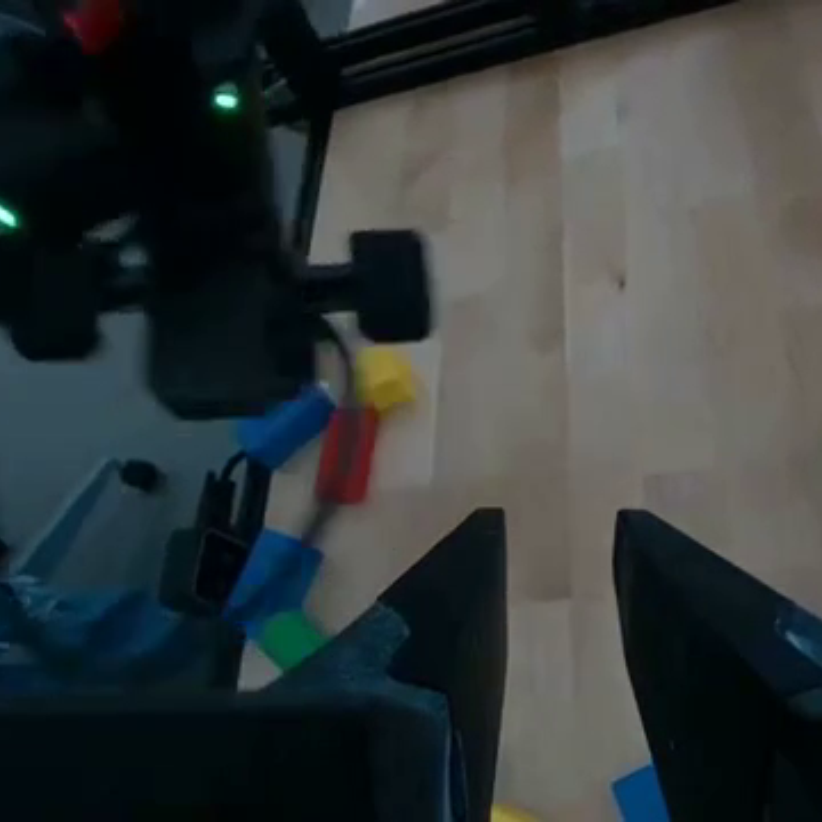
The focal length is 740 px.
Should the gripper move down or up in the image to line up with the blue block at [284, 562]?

Down.

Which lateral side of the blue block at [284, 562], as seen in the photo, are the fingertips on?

Right.

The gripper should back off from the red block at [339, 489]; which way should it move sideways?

Right.

